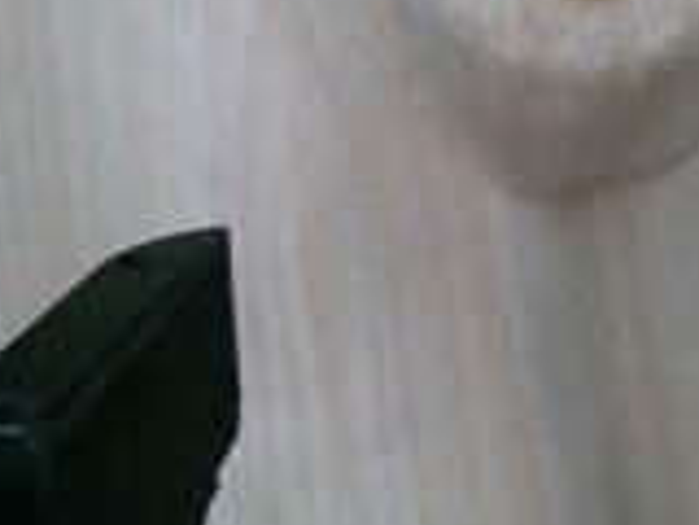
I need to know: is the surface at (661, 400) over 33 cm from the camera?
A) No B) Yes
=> A)
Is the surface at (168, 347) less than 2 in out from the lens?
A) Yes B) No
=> B)
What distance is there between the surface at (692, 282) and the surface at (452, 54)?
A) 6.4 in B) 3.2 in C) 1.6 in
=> B)
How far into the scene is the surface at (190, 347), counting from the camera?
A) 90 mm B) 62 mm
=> A)
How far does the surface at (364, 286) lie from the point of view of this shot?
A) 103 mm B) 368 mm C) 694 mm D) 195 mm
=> D)
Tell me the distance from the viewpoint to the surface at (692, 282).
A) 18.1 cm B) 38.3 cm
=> A)
